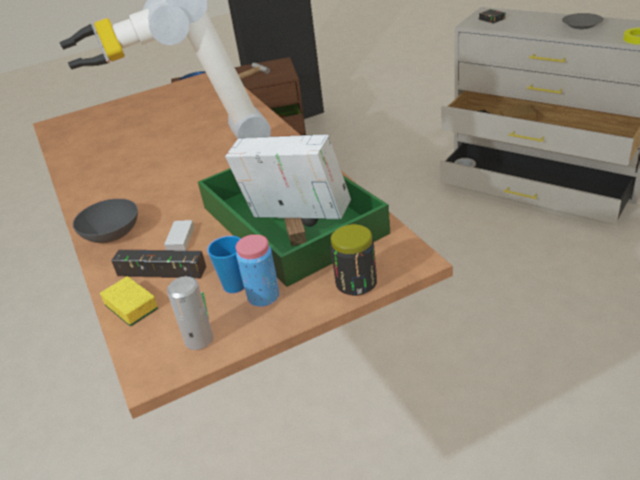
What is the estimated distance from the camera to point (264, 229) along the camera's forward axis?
56.62 inches

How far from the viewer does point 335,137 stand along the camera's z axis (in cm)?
357.4

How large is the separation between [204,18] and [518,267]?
1.608 metres

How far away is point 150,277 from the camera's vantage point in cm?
135.1

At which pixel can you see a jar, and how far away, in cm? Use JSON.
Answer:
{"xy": [353, 260], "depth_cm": 117.2}

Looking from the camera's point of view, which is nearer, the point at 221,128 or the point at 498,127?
the point at 221,128

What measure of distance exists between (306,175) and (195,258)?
281mm

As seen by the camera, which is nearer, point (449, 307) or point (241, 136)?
point (241, 136)

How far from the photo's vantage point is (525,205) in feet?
9.369

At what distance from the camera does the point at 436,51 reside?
14.436ft

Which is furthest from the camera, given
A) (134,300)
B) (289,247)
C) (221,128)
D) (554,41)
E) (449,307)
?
(554,41)

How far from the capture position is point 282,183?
131.3cm

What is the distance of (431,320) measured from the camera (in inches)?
92.67

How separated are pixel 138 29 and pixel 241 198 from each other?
0.437m

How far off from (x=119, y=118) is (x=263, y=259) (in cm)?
108.0

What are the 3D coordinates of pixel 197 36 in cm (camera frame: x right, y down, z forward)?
(-27.7, -46.1, 147.0)

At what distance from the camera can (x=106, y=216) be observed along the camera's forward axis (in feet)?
5.031

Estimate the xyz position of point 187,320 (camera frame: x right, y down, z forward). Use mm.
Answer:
(-228, 138, 1115)
